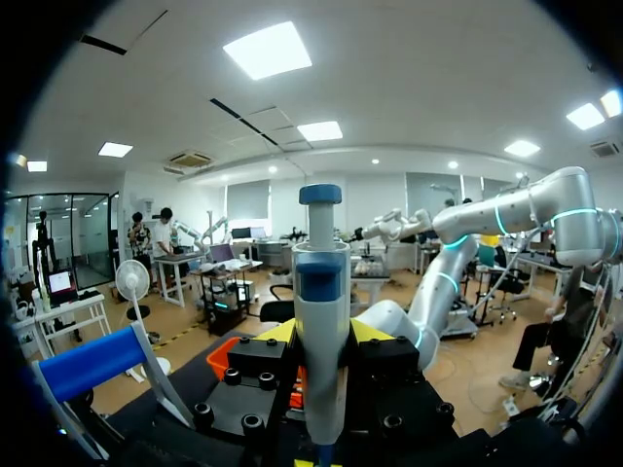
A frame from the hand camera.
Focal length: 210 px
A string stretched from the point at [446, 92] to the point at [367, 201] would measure 360.8 cm.
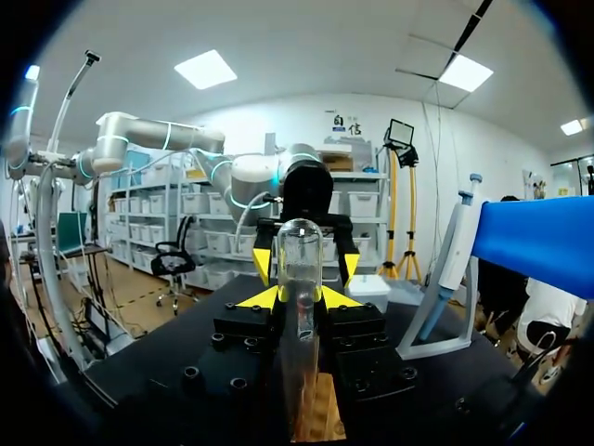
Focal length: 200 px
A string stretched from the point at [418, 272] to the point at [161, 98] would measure 408.0 cm.
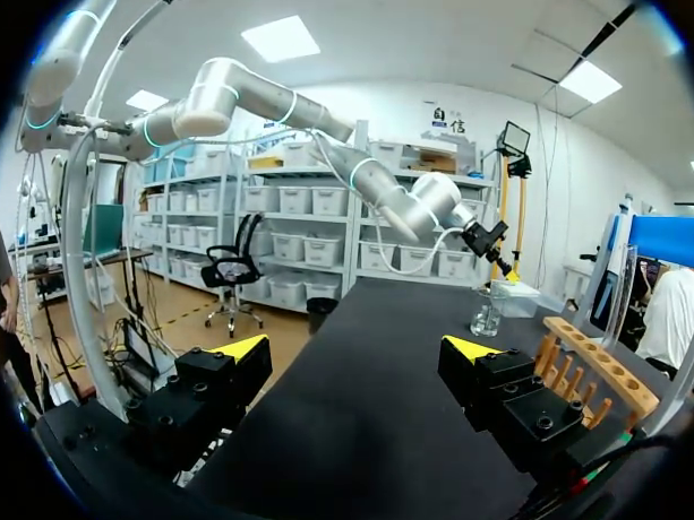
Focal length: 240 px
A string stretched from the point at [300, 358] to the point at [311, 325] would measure 156.8 cm.
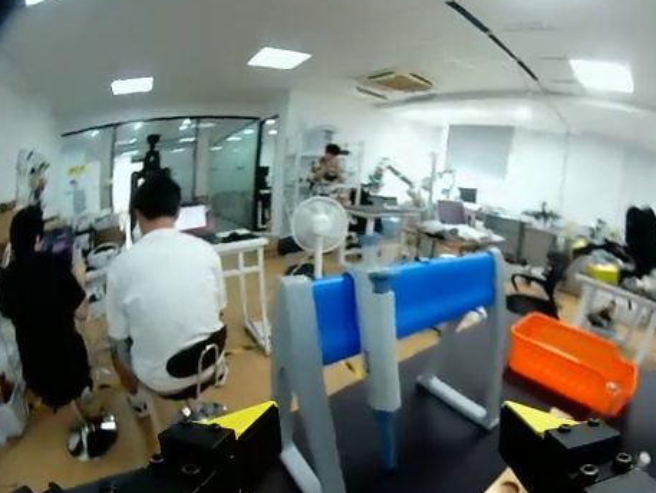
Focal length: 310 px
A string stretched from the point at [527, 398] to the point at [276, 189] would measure 486.4 cm.
